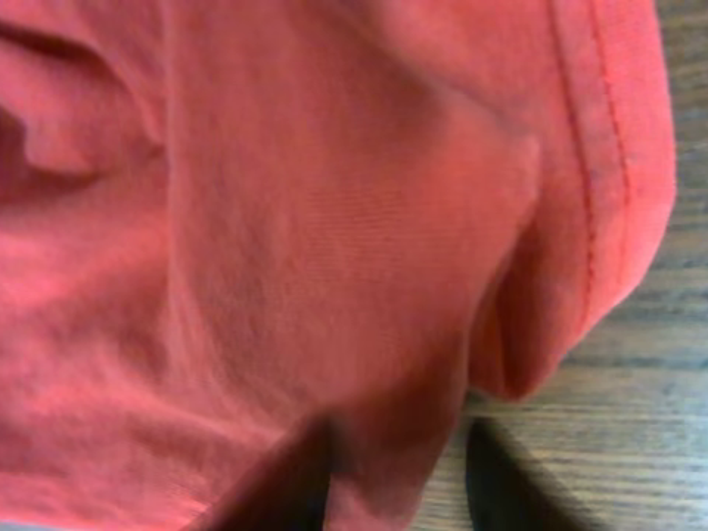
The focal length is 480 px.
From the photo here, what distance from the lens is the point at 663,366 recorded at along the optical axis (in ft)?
0.297

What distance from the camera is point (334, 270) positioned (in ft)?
0.340

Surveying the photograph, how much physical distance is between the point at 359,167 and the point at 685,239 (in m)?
0.065

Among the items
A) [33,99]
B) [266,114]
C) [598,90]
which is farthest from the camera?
[33,99]

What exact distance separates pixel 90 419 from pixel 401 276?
102 millimetres

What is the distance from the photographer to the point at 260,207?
0.350 feet

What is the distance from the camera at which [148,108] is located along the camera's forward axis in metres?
0.115

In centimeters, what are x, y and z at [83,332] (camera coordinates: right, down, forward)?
(-7.2, 1.8, 13.5)

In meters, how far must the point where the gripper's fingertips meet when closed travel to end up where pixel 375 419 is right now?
0.011

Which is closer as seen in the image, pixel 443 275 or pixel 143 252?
pixel 443 275

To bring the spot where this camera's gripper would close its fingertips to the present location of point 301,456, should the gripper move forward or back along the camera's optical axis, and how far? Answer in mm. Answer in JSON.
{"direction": "back", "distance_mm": 19}

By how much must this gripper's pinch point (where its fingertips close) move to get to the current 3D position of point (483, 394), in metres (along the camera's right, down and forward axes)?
(0.020, -0.006, 0.010)

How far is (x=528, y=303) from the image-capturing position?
0.304 feet

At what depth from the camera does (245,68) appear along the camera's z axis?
102 mm

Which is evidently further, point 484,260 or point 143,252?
point 143,252

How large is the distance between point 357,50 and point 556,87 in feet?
0.128

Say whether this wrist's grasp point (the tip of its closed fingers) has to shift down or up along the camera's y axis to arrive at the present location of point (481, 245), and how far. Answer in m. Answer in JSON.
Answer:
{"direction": "up", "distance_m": 0.039}

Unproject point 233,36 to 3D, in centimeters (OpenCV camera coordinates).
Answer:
(-2.5, -4.8, 10.2)

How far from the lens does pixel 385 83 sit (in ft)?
0.308

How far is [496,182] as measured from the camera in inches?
3.53

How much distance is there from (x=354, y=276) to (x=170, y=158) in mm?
51

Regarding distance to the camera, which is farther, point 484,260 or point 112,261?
point 112,261

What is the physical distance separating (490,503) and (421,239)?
5.0 centimetres

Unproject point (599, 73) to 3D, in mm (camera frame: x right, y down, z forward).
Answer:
(44, -35, 82)

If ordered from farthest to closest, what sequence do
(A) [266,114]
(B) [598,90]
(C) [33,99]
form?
(C) [33,99]
(A) [266,114]
(B) [598,90]

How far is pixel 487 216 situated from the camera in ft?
0.299
